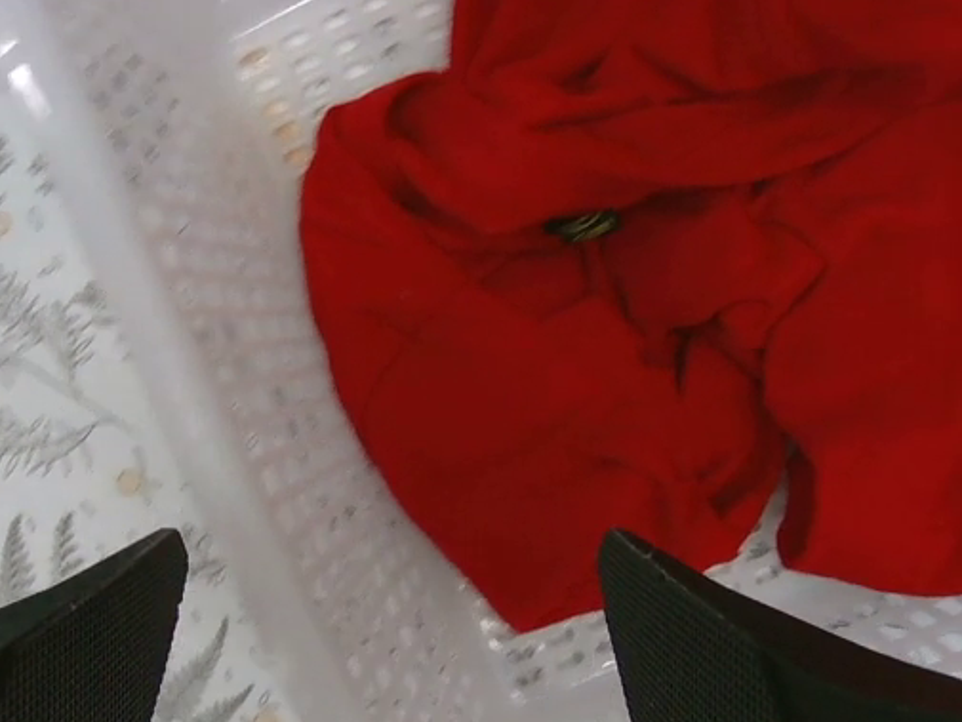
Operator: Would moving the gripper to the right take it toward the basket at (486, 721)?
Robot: Yes
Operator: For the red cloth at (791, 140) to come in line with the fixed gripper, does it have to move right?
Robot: No
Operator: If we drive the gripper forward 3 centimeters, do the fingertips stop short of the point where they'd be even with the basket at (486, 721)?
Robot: No
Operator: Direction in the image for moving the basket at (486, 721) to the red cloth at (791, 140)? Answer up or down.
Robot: up
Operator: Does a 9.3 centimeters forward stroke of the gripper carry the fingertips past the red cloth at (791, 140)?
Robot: No
